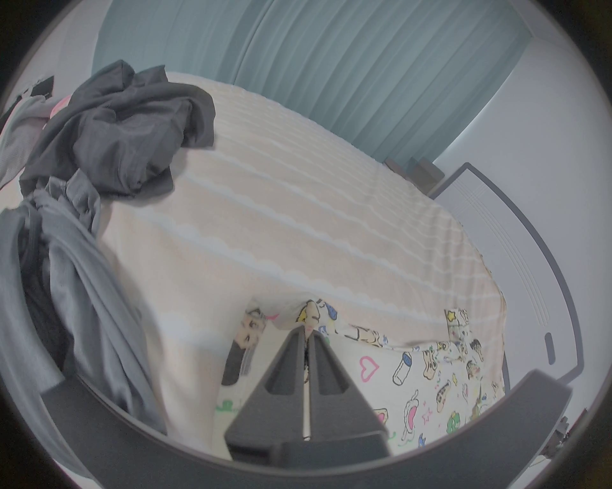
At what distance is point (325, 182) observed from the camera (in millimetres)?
331

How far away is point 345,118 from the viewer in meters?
1.002

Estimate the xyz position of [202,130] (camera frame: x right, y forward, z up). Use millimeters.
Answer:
(-152, 189, 171)

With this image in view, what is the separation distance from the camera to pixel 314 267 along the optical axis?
183 millimetres

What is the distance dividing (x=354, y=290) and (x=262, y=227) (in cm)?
13.1

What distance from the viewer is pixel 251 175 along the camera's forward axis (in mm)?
230

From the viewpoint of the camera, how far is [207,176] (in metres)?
0.187

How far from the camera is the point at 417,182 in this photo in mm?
1186

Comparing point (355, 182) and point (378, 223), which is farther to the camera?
point (355, 182)

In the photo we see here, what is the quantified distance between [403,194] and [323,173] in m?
0.533

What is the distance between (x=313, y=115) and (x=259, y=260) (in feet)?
4.124

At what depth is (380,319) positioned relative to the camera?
18.2 cm

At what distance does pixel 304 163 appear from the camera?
1.141ft

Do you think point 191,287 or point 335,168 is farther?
point 335,168

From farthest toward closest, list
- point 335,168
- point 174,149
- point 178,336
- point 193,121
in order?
point 335,168, point 193,121, point 174,149, point 178,336

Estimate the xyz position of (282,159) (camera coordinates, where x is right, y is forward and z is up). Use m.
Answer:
(-0.046, 0.309, 0.173)

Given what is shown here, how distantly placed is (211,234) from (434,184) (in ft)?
5.041

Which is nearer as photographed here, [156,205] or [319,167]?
[156,205]

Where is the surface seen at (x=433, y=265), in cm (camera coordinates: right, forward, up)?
(34.7, 37.4, -5.5)

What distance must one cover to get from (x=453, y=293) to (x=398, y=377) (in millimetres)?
367

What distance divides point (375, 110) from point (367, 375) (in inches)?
56.81

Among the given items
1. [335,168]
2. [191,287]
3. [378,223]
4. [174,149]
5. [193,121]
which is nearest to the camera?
[191,287]

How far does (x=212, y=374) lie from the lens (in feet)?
0.274
